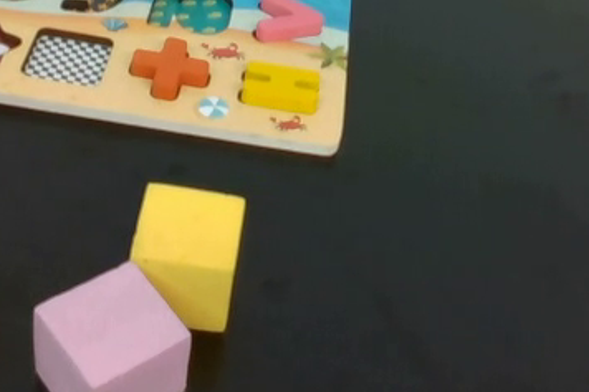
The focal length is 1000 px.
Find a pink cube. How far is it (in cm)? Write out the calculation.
Location: (111, 348)
Opposite edges: (48, 389), (172, 312)
Span in pixels = sqrt((172 - 48)^2 + (389 - 312)^2) = 146 px
Actual span ≈ 4.3 cm
Distance = focal length * actual span / span in pixels = 1000 * 4.3 / 146 = 29.5 cm
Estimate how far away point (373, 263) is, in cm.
36.3
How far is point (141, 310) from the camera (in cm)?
29.5
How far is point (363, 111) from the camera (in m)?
0.426
